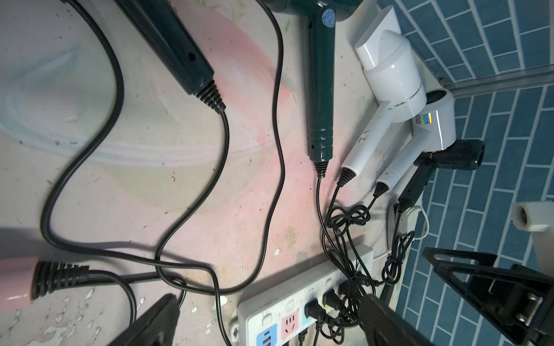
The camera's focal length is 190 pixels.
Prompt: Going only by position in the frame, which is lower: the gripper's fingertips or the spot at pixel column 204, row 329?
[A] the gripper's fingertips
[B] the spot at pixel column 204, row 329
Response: [B]

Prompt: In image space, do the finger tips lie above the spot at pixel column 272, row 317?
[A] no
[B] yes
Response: [B]

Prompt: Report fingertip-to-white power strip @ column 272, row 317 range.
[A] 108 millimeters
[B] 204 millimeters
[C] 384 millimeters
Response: [B]

